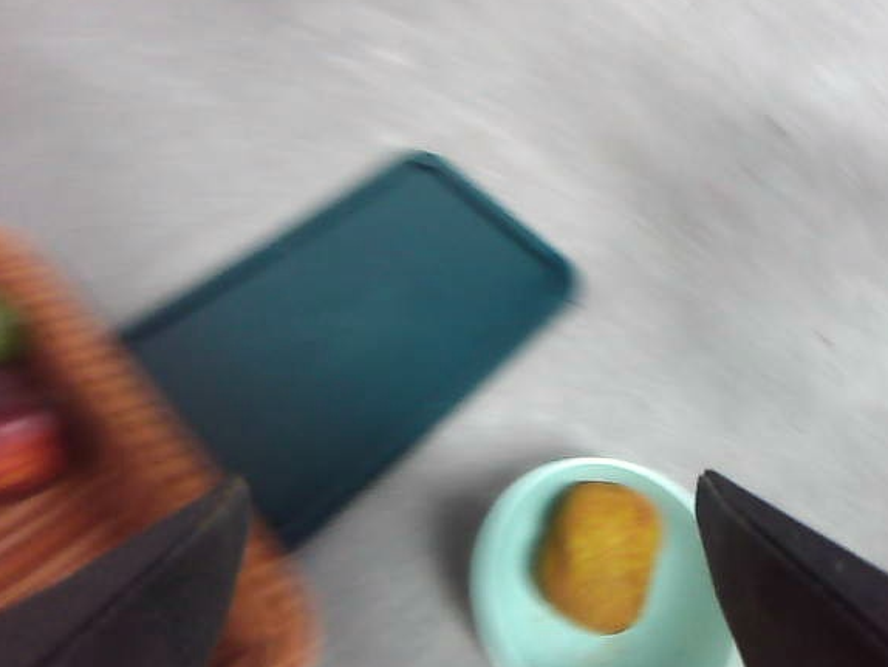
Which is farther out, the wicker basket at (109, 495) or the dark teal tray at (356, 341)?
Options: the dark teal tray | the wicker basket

the dark teal tray

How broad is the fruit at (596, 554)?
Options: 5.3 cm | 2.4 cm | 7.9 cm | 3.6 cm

5.3 cm

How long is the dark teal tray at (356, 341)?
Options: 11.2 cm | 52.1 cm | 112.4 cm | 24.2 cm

24.2 cm

